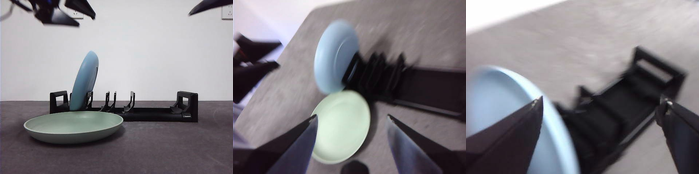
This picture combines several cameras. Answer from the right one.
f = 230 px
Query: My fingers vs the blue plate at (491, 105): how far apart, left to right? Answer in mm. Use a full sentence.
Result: The left-right offset of the blue plate at (491, 105) with respect to the end effector is 144 mm left.
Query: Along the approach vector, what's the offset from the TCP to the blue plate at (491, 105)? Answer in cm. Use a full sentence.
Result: Moving straight along its axis, the tool tip reaches the level of the blue plate at (491, 105) after 15.0 cm.
